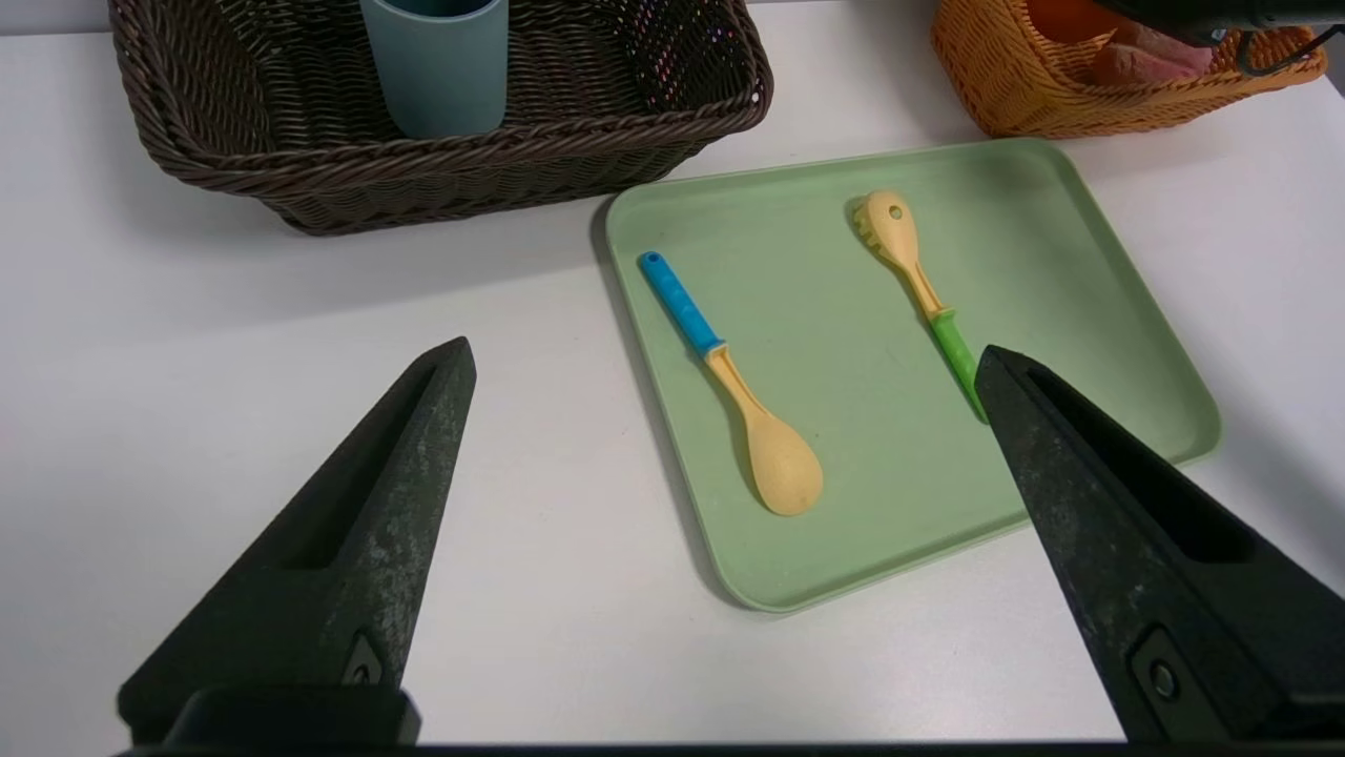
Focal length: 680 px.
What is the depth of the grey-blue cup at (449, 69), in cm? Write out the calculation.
True size ≈ 6.5 cm
Edge pixels: (377, 69), (507, 69)
Apparent size = 507 − 377 = 130 px
Distance = focal length × true size / apparent size = 680 × 6.5 / 130 = 34.0 cm
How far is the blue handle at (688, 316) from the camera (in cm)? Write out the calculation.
True size ≈ 7.3 cm
Edge pixels: (644, 255), (712, 350)
Apparent size = √((712 − 644)² + (350 − 255)²) = 117 px
Distance = focal length × true size / apparent size = 680 × 7.3 / 117 = 42.4 cm
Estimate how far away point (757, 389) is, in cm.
40.4
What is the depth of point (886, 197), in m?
0.46
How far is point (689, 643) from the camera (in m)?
0.34
